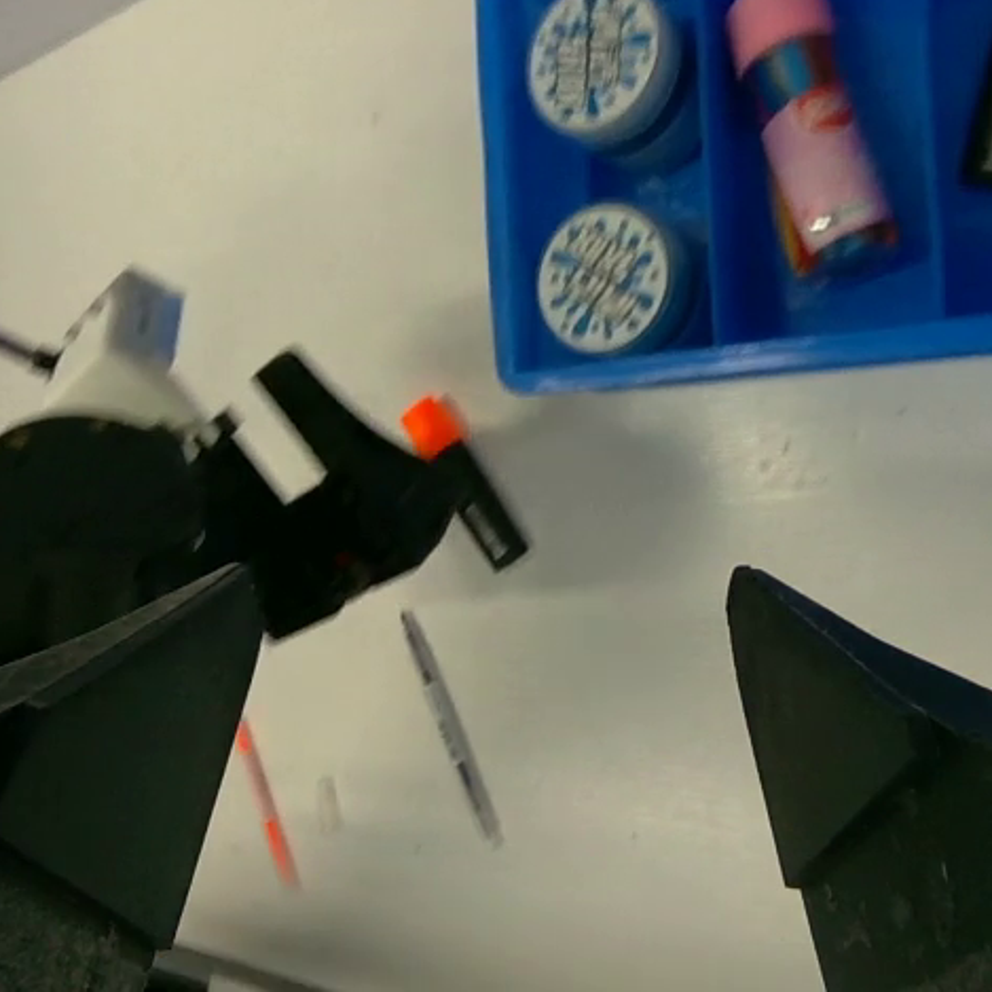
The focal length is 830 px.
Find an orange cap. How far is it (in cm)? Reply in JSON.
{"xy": [432, 426], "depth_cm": 46.5}
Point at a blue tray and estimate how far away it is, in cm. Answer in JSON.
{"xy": [912, 41], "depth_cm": 34.7}
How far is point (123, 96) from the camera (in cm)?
60.4
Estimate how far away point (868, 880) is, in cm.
8.9
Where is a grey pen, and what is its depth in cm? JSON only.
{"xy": [447, 718], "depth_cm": 48.4}
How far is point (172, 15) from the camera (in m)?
0.573
